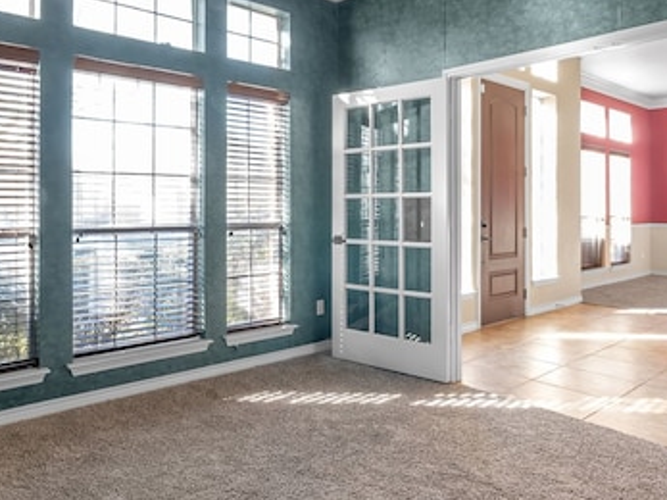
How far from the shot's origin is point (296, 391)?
3.86m

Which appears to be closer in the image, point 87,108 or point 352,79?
point 87,108

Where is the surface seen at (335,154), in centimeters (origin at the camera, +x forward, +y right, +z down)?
(460, 0, -76)

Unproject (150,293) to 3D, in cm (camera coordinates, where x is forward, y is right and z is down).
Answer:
(374, -120, 27)

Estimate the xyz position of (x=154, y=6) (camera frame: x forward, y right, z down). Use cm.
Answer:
(365, -119, -161)

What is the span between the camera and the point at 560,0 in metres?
3.42

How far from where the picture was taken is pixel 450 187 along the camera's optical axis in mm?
4033

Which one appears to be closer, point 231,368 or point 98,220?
point 98,220

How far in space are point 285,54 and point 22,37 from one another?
6.74ft

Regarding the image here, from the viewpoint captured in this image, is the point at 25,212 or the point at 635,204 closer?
the point at 25,212

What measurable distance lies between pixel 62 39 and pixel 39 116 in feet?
1.58

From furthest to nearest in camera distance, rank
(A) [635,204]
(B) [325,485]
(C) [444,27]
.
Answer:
(A) [635,204] > (C) [444,27] > (B) [325,485]

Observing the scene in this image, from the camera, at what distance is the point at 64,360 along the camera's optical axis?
3.31 metres

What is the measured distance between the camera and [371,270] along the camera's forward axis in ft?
14.8

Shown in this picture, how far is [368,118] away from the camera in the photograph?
4477 mm

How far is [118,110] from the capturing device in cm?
348

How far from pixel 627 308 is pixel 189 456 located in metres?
5.98

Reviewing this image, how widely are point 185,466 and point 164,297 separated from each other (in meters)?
1.36

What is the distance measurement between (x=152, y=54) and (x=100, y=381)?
2070 millimetres

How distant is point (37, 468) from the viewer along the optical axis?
2.63 m

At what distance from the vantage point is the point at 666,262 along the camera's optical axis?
1032cm

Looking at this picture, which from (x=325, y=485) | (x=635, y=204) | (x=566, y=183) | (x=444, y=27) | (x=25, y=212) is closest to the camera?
(x=325, y=485)

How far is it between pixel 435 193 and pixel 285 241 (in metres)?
1.22
